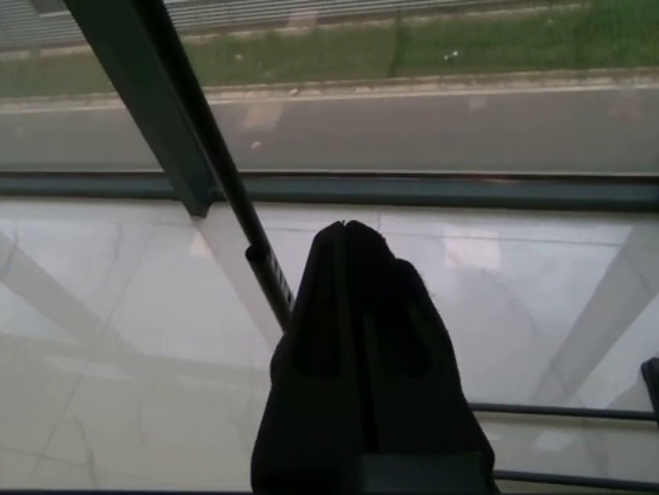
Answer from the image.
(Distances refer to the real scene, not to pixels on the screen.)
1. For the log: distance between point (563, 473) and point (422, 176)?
0.8 m.
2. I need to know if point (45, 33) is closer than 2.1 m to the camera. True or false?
True.
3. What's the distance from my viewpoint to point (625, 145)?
1.2 m.
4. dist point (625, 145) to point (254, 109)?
1.0 m.
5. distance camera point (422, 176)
1.3 m.
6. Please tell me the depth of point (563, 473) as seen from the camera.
0.9 m.
